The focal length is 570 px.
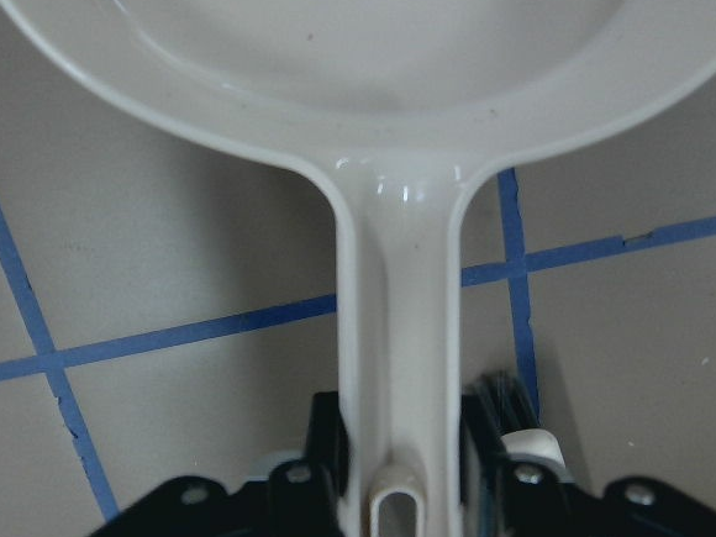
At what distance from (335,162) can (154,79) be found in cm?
5.6

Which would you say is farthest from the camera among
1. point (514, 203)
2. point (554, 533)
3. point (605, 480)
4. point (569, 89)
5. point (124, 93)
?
point (605, 480)

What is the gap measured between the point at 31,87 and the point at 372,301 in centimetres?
19.3

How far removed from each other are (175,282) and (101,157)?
0.065m

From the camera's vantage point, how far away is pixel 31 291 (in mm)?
268

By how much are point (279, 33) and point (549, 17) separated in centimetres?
8.5

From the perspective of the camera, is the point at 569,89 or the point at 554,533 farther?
the point at 569,89

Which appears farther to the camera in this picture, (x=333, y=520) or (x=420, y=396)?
(x=420, y=396)

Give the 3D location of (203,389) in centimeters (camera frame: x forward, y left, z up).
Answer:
(28.7, 7.8, -6.1)

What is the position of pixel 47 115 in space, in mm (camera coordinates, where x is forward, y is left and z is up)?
(248, 135, 67)

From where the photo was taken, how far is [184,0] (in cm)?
17.6

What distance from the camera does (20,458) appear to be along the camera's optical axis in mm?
290

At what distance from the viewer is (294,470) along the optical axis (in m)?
0.104

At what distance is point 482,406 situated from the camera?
137 millimetres

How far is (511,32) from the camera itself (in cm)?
18.0

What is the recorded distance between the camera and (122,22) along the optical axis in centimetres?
16.7

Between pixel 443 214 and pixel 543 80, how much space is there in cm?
6.1

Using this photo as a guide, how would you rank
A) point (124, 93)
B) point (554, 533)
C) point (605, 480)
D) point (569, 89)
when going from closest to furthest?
1. point (554, 533)
2. point (124, 93)
3. point (569, 89)
4. point (605, 480)

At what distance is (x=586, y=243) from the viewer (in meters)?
0.281

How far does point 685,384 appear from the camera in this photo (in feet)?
0.994

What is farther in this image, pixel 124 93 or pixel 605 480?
pixel 605 480

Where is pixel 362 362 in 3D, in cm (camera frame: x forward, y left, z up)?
(14.5, -0.1, -2.4)

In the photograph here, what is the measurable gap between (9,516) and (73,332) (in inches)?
4.48
